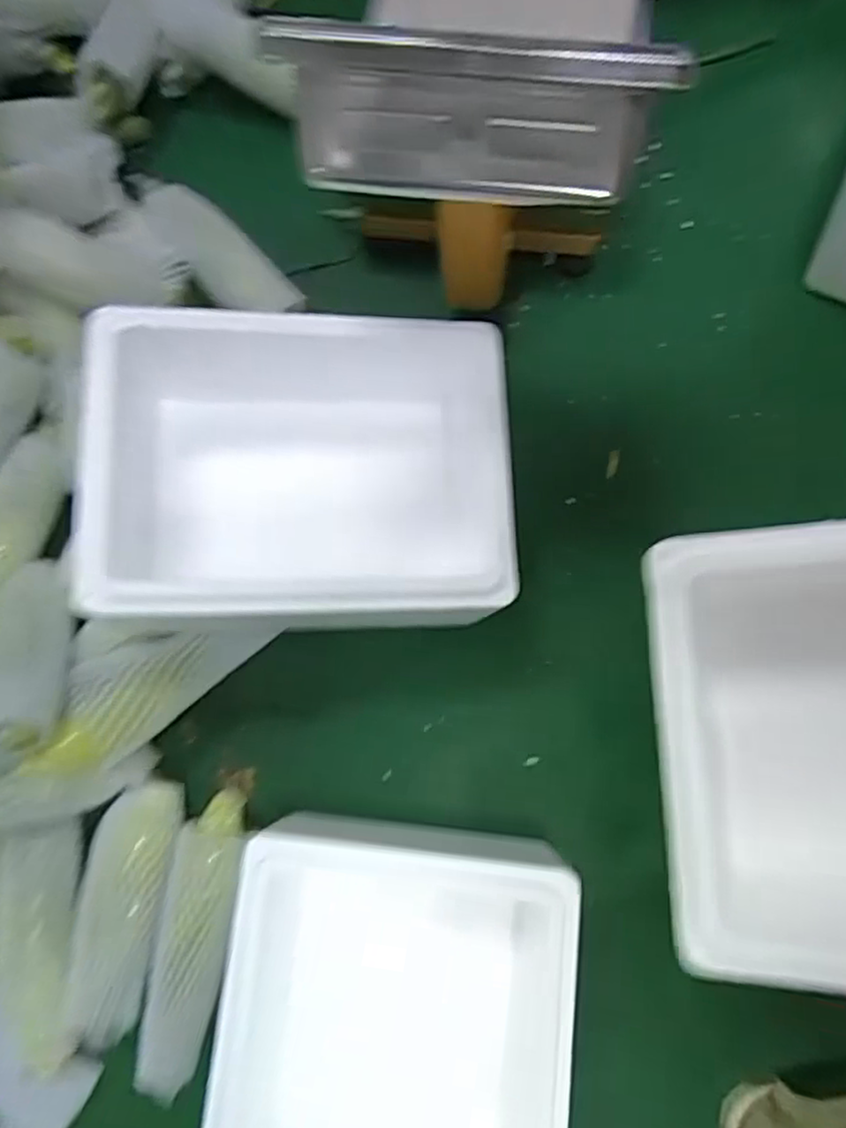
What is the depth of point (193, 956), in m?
0.619
